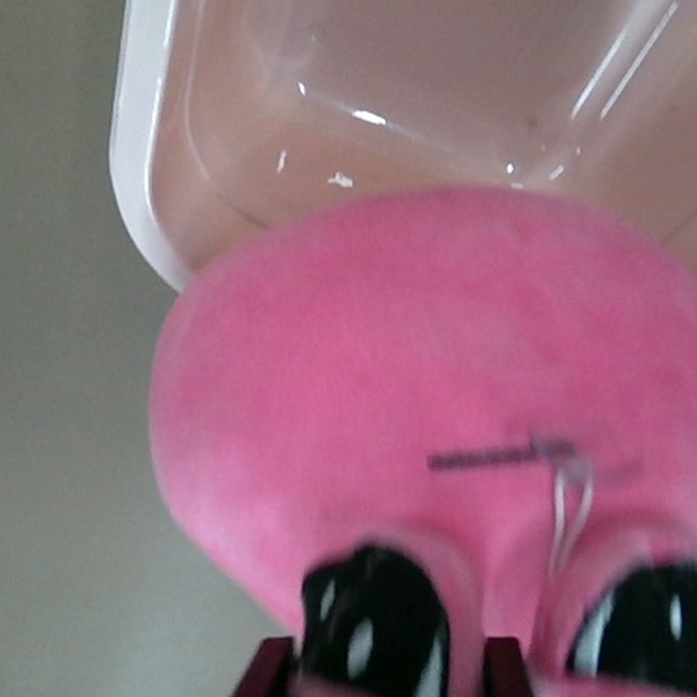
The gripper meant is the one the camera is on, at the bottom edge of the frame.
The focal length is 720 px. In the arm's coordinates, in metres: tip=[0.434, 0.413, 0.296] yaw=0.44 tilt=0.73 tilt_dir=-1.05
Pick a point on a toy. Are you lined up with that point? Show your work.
Toy: pixel (445, 410)
Going straight down, the gripper lands at: (367, 110)
Gap right in the image ≈ 0.018 m
Gap up in the image ≈ 0.027 m (measured parallel to the ground, though from here the point appears below the landing spot)
Image right, in the arm's axes = (cos(yaw), sin(yaw)) = (cos(0.44), sin(0.44)) = (0.905, 0.426)
Image up, in the arm's axes = (-sin(yaw), cos(yaw)) = (-0.426, 0.905)
Move = gap right × image right + gap up × image up = 0.018 × (0.905, 0.426) + 0.027 × (-0.426, 0.905) = (0.005, 0.032) m
New position = tip + move = (0.434, 0.413) + (0.005, 0.032) = (0.439, 0.445) m
Length of the move = √(0.005² + 0.032²) = 0.032 m
Lined up (within 0.02 m)? 0.032 ≥ 0.02, so no
